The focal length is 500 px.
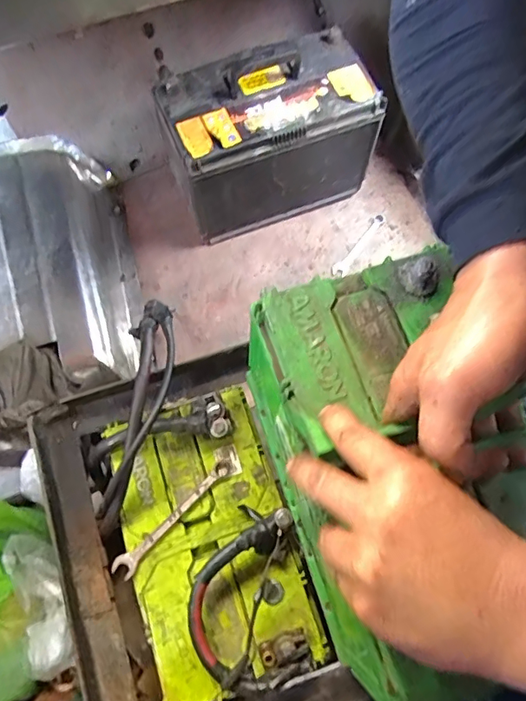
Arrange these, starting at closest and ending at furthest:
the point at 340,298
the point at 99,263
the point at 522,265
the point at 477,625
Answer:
1. the point at 477,625
2. the point at 522,265
3. the point at 340,298
4. the point at 99,263

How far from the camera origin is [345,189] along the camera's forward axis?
85.1 cm

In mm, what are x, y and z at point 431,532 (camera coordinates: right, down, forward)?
(80, 86, 236)

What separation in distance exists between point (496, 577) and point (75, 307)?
67.4 cm

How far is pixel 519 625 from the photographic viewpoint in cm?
22.0

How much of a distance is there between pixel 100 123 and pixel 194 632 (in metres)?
0.768

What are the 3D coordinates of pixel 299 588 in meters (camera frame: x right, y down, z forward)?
(0.037, 0.244, 0.509)

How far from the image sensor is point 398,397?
0.300m

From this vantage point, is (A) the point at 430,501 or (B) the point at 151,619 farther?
(B) the point at 151,619

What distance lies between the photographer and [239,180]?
2.381 feet

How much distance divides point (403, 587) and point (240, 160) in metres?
0.600

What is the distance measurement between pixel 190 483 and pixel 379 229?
55.3 cm

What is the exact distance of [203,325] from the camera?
810 millimetres

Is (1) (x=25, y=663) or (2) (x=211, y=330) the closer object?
(1) (x=25, y=663)

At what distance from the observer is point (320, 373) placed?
0.358m

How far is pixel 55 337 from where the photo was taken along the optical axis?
2.357ft

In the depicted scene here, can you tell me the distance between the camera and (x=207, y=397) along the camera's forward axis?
0.575 metres

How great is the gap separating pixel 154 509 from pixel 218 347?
337 mm

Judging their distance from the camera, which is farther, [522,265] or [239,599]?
[239,599]

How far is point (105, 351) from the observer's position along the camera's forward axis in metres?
0.739

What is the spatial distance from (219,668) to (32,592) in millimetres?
286

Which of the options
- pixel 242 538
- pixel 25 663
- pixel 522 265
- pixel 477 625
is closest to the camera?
pixel 477 625

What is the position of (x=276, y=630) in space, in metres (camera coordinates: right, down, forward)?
(0.013, 0.276, 0.489)
